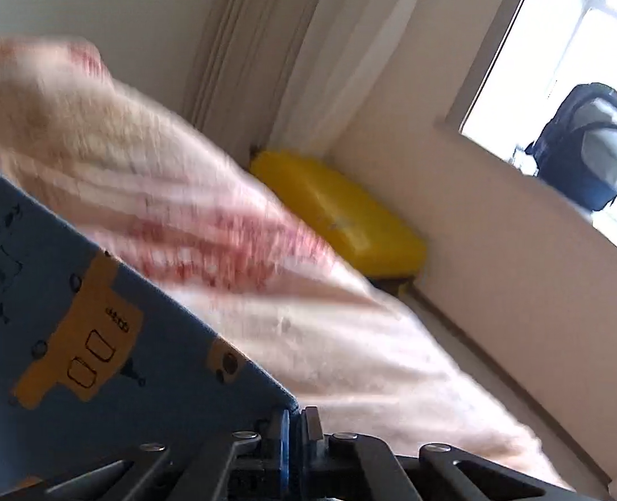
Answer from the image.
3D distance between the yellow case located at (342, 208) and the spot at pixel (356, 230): 0.12 meters.
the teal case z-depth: Not in view.
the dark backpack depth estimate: 1.12 meters.
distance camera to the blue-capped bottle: Not in this picture.
